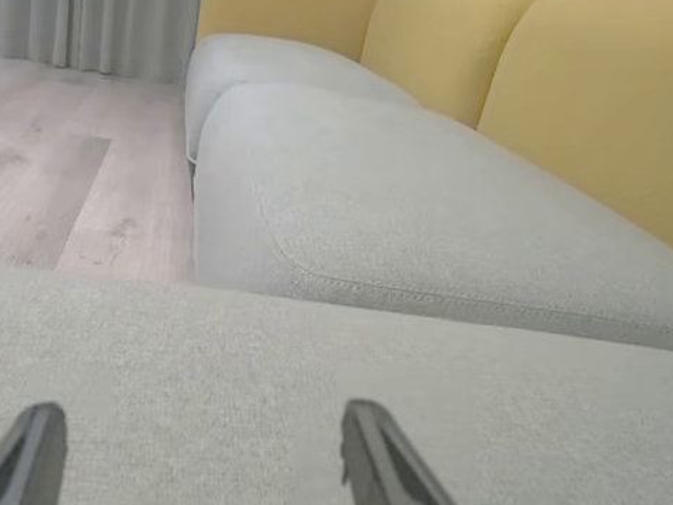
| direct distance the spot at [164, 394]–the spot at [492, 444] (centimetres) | 15.1 |
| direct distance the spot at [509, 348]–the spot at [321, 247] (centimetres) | 26.5 |
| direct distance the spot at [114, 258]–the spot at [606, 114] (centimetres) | 91.3 |
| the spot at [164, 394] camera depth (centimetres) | 30.1 |
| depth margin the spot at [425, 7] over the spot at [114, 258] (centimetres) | 83.6 |
